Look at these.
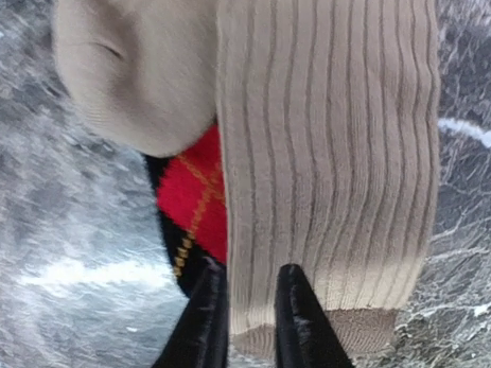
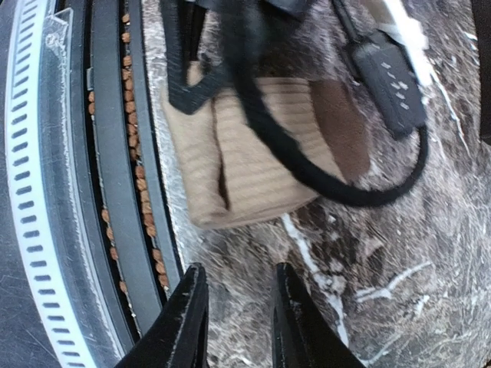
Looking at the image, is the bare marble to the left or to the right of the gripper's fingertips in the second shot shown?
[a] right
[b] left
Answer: a
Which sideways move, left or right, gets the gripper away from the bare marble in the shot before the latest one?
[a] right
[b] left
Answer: a
